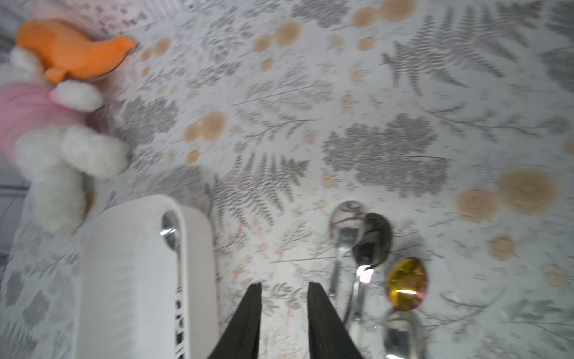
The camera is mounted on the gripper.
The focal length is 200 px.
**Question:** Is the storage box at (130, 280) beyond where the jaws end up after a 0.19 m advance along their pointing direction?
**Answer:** No.

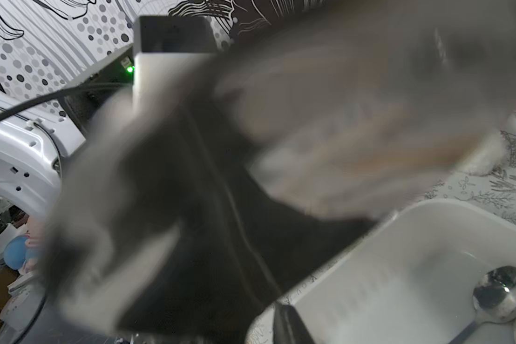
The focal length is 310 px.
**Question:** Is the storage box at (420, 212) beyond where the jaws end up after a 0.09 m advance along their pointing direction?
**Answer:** Yes.

